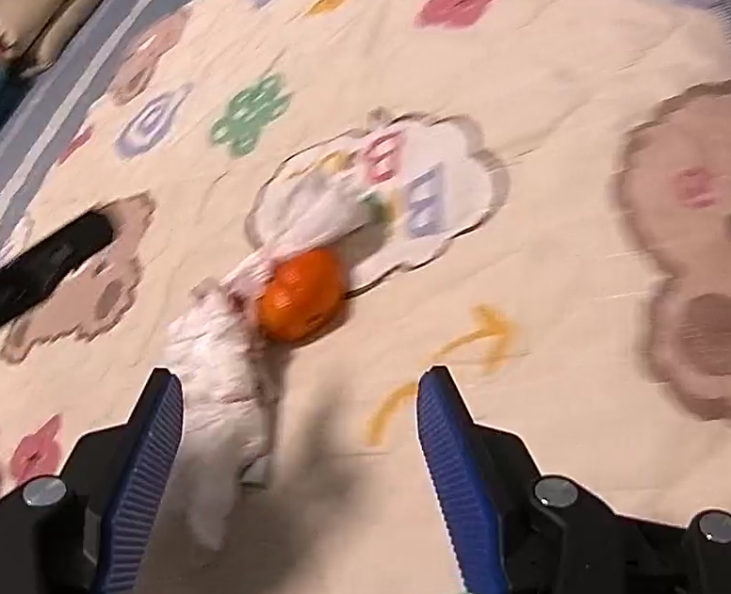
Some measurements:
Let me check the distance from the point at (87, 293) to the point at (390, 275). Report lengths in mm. Roughly 336 mm.
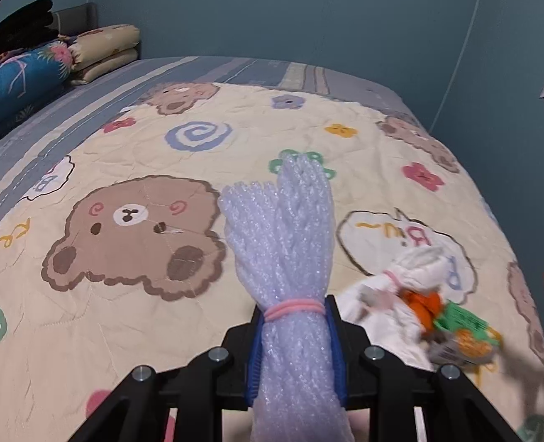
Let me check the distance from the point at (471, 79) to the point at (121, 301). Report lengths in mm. Roughly 1646 mm.
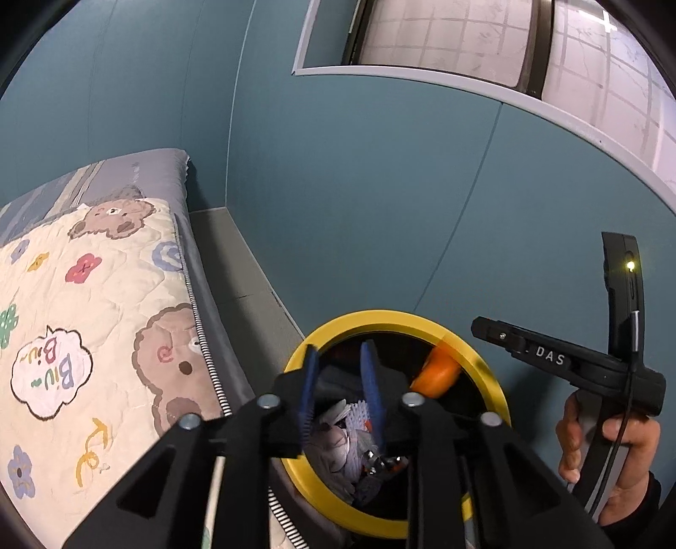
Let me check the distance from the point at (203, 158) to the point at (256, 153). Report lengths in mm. Roughly 594 mm.
